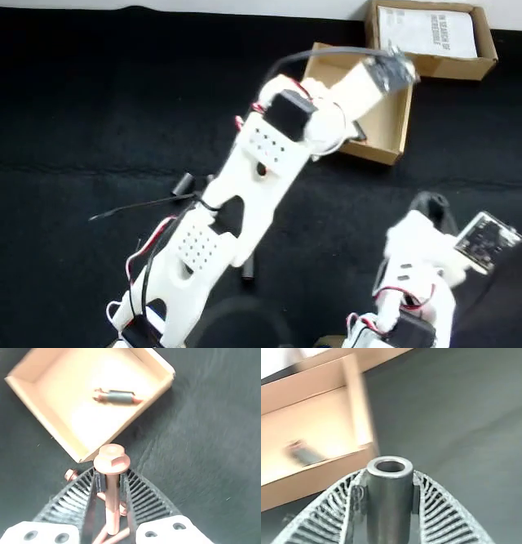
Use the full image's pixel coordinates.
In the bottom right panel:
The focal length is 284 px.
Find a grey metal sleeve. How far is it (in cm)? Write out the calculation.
Pixel: (389, 506)
Endpoints: (366, 504), (412, 504)
Size in pixels = 412 - 366 = 46 px
Actual size ≈ 2.0 cm
Depth = focal length · actual size / size in pixels = 284 · 2.0 / 46 = 12.3 cm
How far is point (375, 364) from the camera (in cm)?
38.8
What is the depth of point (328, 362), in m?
0.352
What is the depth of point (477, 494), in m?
0.234
